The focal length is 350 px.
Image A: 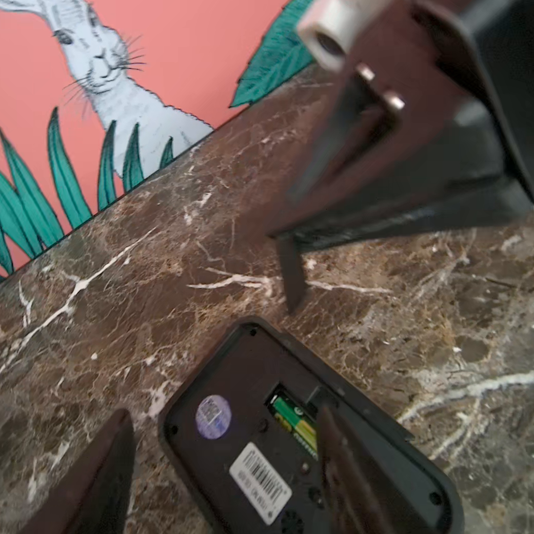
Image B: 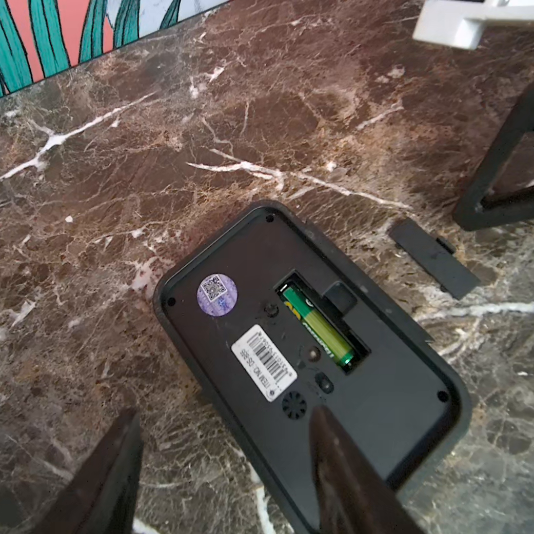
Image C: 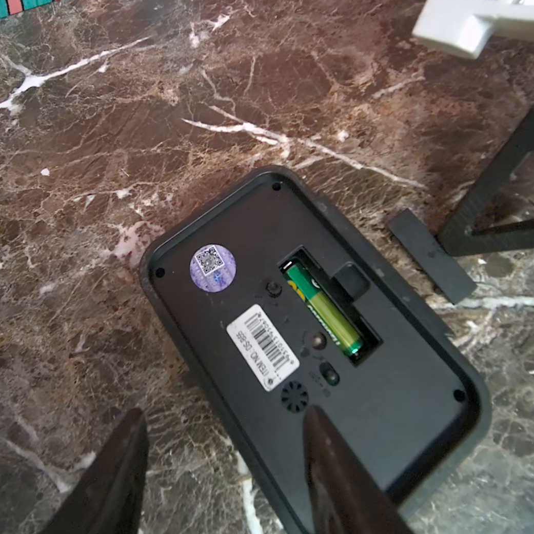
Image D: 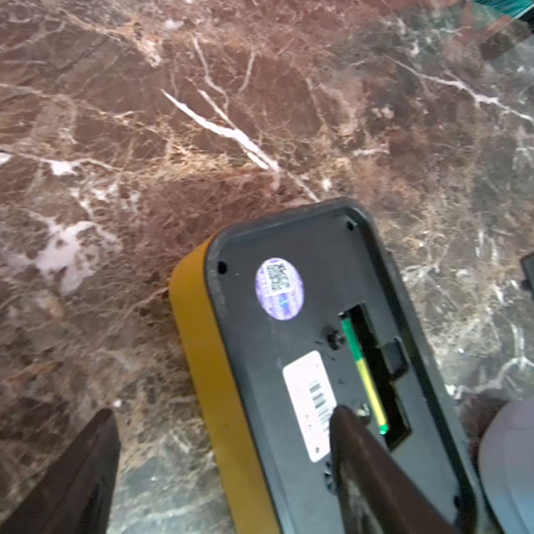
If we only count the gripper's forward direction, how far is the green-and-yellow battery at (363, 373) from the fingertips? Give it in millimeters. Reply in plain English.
It's 44 mm.
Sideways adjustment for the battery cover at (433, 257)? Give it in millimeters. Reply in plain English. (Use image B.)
Best guess: 139 mm right.
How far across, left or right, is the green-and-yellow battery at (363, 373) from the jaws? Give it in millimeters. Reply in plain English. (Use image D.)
Something like 61 mm right.
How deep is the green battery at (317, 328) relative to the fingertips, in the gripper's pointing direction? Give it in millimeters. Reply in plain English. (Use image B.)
83 mm more.
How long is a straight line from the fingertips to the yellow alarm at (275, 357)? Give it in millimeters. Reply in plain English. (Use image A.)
Something like 134 mm.
